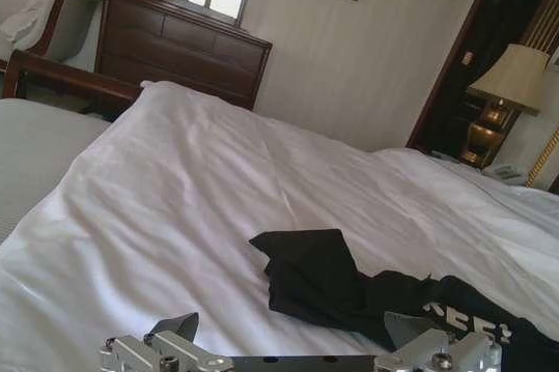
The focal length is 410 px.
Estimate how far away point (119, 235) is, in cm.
52.4
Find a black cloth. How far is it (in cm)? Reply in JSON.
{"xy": [317, 286], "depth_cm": 53.2}
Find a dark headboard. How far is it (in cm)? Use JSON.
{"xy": [151, 39], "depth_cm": 277.4}
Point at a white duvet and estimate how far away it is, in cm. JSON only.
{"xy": [136, 242], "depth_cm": 52.1}
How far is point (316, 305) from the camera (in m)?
0.50
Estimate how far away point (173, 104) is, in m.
1.30
